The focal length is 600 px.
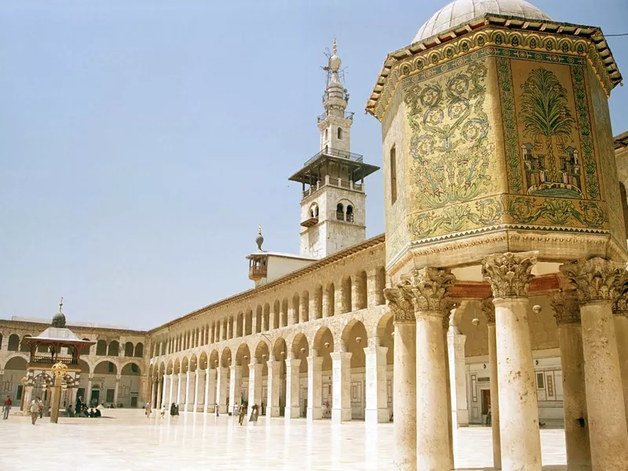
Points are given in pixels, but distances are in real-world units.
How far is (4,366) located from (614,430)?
54.8 meters

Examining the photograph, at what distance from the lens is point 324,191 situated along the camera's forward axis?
157ft

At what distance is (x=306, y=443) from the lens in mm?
15258

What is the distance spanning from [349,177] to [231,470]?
4117 centimetres

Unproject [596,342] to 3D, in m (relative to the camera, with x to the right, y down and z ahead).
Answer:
(3.14, 1.19, 6.72)

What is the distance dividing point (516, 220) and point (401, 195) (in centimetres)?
167

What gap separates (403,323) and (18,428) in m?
19.2

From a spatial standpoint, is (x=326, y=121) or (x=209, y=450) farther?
(x=326, y=121)

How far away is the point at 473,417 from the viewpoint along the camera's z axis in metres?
25.6

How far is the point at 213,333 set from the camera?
42531mm

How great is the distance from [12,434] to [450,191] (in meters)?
16.9

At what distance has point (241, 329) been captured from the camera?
38.5 m

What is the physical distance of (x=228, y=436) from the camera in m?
18.0

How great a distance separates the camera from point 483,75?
7258mm

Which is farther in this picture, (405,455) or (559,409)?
(559,409)

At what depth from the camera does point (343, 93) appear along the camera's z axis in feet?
168

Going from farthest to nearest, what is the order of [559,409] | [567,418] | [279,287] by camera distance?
[279,287]
[559,409]
[567,418]

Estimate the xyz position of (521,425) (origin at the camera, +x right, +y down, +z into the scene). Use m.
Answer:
(2.13, 1.95, 6.20)

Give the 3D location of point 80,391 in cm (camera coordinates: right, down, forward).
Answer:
(-2240, 1495, 5788)

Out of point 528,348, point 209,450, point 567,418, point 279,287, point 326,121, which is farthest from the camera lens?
point 326,121

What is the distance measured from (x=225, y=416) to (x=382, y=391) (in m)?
14.5

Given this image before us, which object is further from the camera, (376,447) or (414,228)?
(376,447)

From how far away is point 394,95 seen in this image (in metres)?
8.48
